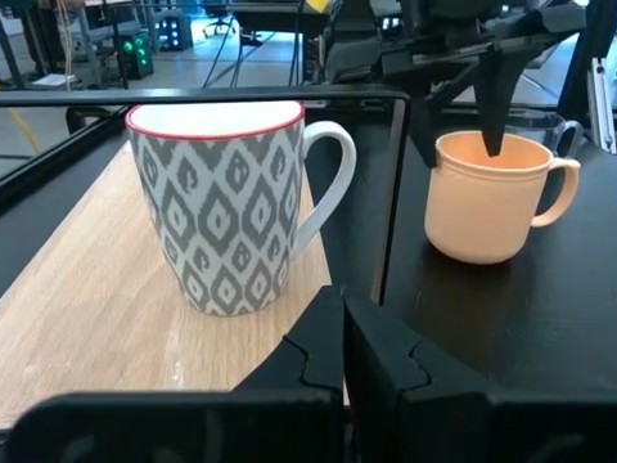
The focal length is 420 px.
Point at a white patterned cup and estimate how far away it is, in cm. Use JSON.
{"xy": [220, 152], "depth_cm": 17.3}
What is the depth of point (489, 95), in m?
0.320
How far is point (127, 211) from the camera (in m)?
0.344
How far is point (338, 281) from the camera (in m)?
0.333
